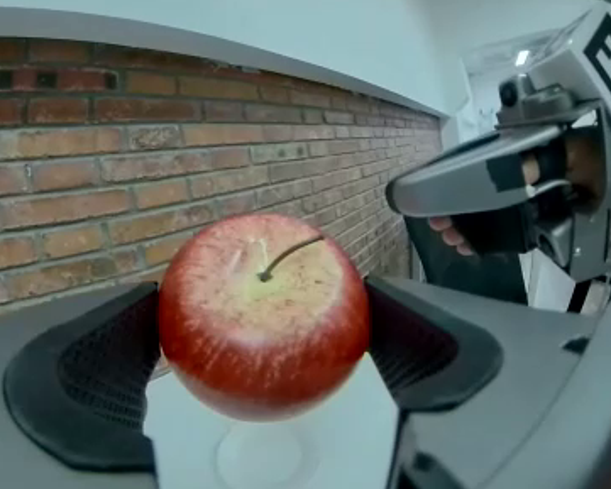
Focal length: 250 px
The actual distance between the point at <286, 222> and the point at <268, 137> is close to six hundred twenty-three millimetres.
From the camera, the point at <484, 100> is more distant than the point at <268, 137> by four thousand one hundred ninety-two millimetres.
The point at <53, 170> lies at roughly two hundred eighty-four millimetres from the camera.
Comparing the point at <285, 312> with the point at <439, 149>, the nearer to the camera is the point at <285, 312>.
